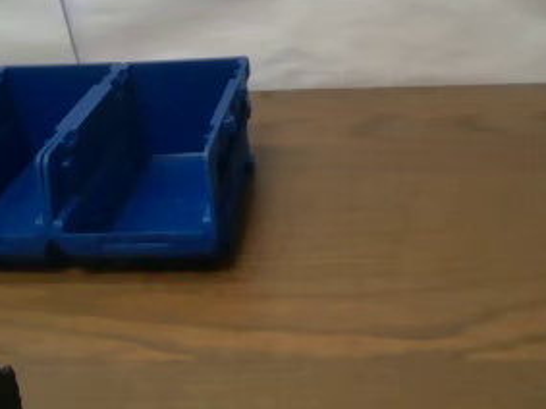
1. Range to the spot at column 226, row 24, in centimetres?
56.5
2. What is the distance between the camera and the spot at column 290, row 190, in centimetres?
46.2
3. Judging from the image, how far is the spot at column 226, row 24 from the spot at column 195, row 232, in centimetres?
26.5
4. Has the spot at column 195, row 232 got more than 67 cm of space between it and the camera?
No.
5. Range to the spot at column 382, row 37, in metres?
0.559
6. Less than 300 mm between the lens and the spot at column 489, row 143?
No.
